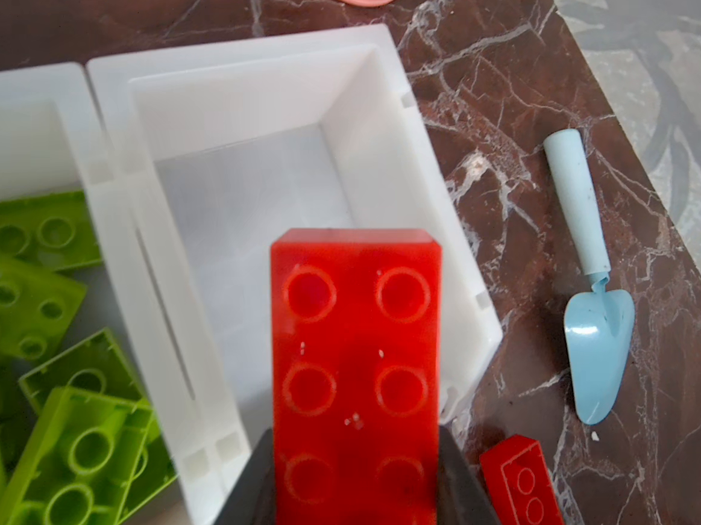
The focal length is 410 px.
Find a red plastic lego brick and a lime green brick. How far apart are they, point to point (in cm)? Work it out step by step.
Red plastic lego brick: at (352, 280), depth ≈ 7.2 cm
Lime green brick: at (59, 512), depth ≈ 13.0 cm
Gap in the image plane ≈ 12.3 cm
Depth gap = 13.0 - 7.2 = 5.8 cm
Total distance = sqrt(gap in the image plane^2 + depth gap^2) = sqrt(12.3^2 + 5.8^2) = 13.6 cm
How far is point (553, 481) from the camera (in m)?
0.266
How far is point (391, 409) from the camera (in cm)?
7.3
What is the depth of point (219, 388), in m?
0.127
